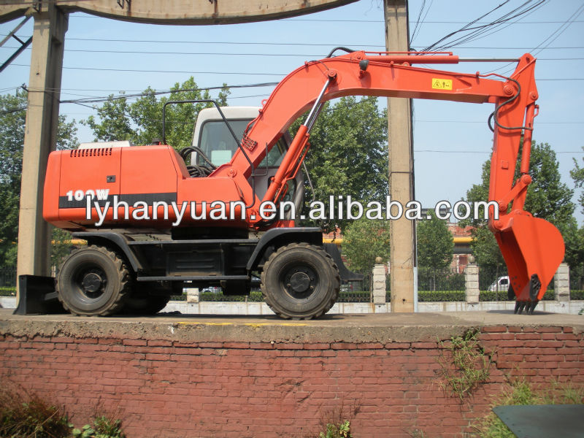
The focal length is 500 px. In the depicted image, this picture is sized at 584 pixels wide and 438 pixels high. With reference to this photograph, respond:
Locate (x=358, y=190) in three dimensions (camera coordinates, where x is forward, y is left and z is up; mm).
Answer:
(30188, -4001, 1746)

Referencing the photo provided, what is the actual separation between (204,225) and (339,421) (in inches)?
132

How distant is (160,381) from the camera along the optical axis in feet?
17.8

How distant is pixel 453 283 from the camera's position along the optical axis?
883 inches

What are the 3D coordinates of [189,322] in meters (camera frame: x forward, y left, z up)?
(5.63, 1.16, -1.17)

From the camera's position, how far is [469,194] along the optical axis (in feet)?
121

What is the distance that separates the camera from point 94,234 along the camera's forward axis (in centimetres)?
694

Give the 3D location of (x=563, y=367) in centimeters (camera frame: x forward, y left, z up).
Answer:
(514, -280, -153)

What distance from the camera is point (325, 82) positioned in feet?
23.8

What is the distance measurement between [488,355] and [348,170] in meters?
24.8

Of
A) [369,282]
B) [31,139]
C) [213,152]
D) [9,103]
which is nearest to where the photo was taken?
[213,152]

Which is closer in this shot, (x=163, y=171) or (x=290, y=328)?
(x=290, y=328)

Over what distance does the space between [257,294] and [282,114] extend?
61.1 feet

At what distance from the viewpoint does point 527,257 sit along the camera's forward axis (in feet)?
21.1

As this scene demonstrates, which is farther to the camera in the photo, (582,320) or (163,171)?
(163,171)

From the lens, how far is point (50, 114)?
13.6 m

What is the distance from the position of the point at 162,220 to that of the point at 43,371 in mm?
2384

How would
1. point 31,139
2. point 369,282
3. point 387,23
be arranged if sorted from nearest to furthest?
1. point 387,23
2. point 31,139
3. point 369,282

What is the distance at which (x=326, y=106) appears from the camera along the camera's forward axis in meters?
30.0

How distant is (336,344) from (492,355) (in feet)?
5.26

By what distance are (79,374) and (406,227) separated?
24.1 feet

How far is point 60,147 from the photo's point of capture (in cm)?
3825

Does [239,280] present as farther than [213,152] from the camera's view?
No
